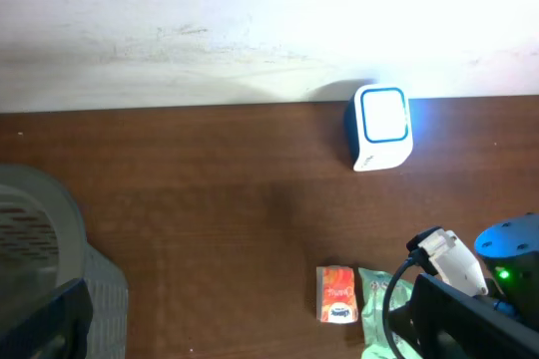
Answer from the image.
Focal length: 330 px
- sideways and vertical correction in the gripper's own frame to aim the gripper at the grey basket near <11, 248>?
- Left: 298 millimeters, down: 177 millimeters
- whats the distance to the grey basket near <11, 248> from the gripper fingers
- Approx. 425 millimeters
